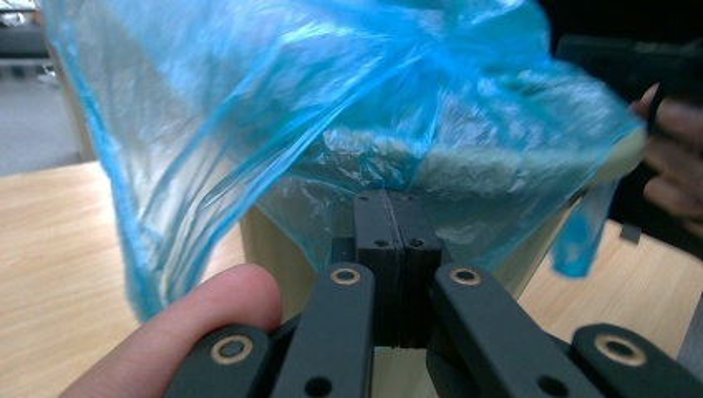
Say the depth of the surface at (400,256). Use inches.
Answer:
Roughly 3.2 in.
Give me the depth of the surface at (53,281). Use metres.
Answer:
Somewhere near 0.302 m.
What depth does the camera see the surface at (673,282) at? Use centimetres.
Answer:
I'd estimate 38.9 cm.
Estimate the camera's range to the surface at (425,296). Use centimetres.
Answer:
The surface at (425,296) sits about 8.2 cm away.
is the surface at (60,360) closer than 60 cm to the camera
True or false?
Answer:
true
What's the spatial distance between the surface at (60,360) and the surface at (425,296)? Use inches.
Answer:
Close to 11.1 in.
